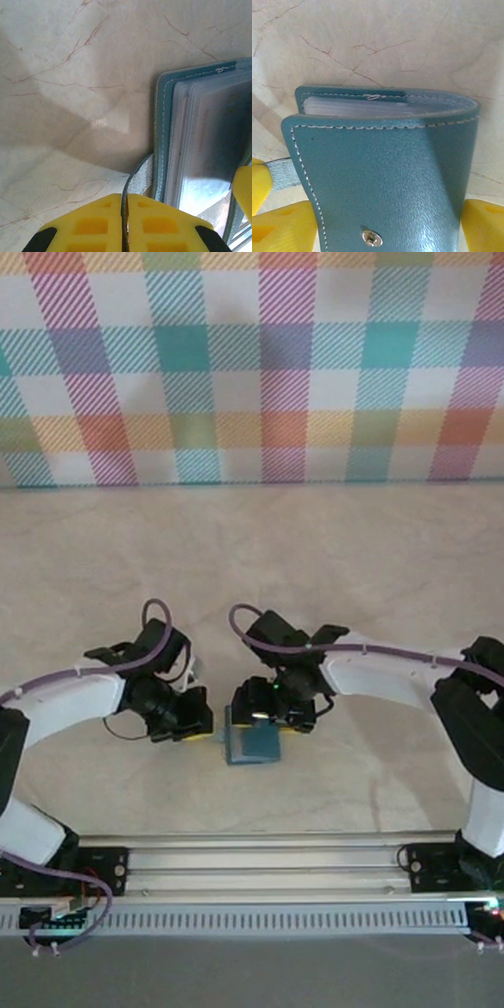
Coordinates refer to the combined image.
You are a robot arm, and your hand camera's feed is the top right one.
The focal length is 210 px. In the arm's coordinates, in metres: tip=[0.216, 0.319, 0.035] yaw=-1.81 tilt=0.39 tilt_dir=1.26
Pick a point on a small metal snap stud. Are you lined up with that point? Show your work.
Small metal snap stud: pixel (372, 237)
Spot straight below the gripper: (388, 211)
Gap right in the image ≈ -0.003 m
Gap up in the image ≈ -0.005 m
Image right, in the arm's axes = (cos(yaw), sin(yaw)) = (cos(-1.81), sin(-1.81)) = (-0.237, -0.972)
Image up, in the arm's axes = (-sin(yaw), cos(yaw)) = (0.972, -0.237)
Move = gap right × image right + gap up × image up = -0.003 × (-0.237, -0.972) + (-0.005) × (0.972, -0.237) = (-0.004, 0.004) m
Goal = tip + move = (0.216, 0.319) + (-0.004, 0.004) = (0.212, 0.323) m
Length of the move = √((-0.004)² + 0.004²) = 0.006 m
Lined up (within 0.02 m)? 0.006 < 0.02, so yes
